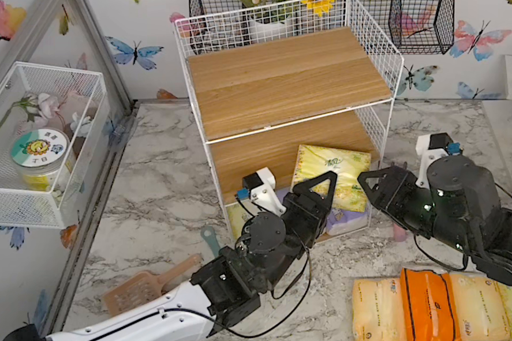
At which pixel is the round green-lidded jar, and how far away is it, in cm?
(38, 153), 65.9 cm
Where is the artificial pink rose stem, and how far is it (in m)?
(70, 111), 0.800 m
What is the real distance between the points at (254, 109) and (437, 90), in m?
0.748
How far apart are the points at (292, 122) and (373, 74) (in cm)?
16.8
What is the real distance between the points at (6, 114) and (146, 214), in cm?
37.6
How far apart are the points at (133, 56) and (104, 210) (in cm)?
41.0
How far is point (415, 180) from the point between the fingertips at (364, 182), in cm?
10.6
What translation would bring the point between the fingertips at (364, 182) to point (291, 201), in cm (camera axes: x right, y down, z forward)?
-11.4, 2.3, -6.0
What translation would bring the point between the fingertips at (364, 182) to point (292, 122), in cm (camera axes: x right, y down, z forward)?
-11.3, -9.3, -5.3
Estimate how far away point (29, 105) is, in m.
0.773
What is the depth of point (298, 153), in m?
0.735
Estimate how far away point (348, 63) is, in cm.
72.0
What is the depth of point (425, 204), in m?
0.579
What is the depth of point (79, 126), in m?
0.759
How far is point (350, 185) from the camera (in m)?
0.695
